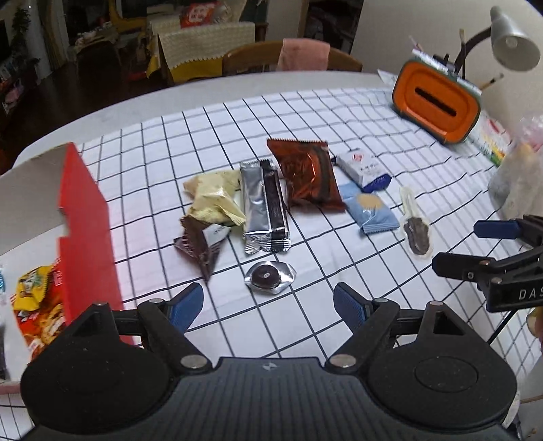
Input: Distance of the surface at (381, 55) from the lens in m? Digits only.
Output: 0.871
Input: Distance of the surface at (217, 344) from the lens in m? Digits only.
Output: 0.213
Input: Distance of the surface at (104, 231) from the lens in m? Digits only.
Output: 0.242
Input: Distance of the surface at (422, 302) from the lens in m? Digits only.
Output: 0.249
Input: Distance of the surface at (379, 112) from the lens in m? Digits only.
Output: 0.471
